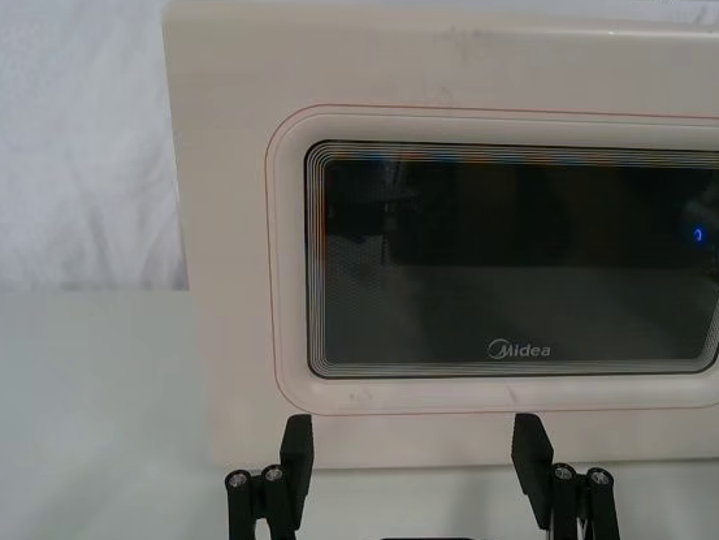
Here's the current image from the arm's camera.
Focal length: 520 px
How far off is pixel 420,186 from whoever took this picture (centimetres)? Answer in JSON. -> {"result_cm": 23.2}
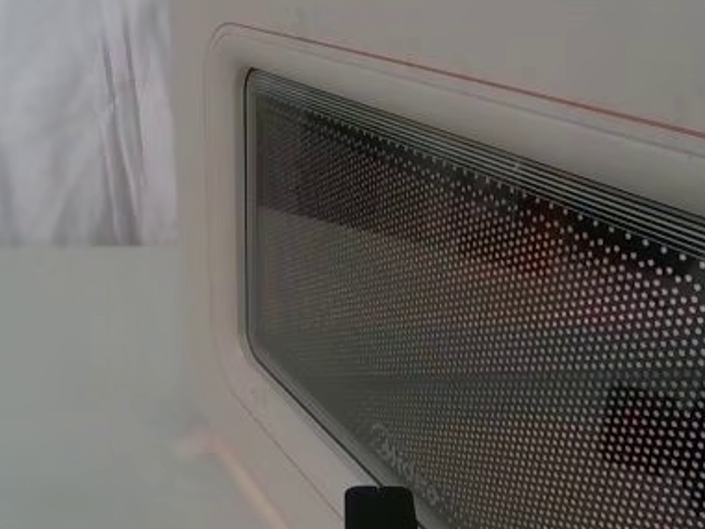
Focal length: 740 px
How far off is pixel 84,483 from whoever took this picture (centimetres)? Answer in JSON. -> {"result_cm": 35.5}
